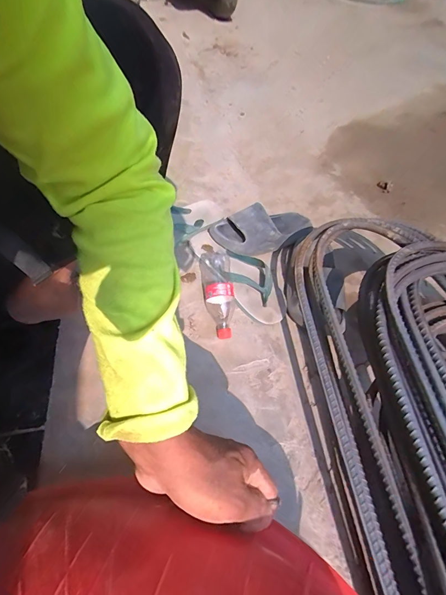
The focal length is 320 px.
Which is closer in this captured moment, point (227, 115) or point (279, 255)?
point (279, 255)

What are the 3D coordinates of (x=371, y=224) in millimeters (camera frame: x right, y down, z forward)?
(276, -135, 592)

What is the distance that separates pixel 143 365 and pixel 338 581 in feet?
0.796

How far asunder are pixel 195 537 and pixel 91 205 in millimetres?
259

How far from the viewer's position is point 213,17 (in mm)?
1486

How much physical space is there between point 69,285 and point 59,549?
13.20 inches

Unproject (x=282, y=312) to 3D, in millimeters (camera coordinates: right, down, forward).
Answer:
(118, 30, 636)

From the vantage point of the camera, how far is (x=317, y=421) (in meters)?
0.529

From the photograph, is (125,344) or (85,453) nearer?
(125,344)

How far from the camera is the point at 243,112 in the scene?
1073 millimetres

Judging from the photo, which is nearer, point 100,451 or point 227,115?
point 100,451

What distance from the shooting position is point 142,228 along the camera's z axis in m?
0.248

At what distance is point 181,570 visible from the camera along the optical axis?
20.6 cm

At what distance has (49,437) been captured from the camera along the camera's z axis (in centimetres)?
43.5

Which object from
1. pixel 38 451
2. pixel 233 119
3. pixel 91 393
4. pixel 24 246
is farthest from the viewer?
pixel 233 119

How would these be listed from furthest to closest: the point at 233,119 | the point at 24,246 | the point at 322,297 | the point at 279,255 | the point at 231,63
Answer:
the point at 231,63, the point at 233,119, the point at 279,255, the point at 322,297, the point at 24,246

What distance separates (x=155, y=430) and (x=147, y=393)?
0.084ft

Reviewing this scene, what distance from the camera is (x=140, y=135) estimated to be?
0.776 ft

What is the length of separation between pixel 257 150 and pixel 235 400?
2.604ft

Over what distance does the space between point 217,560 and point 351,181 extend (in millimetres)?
952

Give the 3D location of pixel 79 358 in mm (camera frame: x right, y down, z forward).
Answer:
(-229, 96, 505)

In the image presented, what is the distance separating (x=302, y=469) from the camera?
0.479 metres

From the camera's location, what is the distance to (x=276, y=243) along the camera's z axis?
71.6 cm
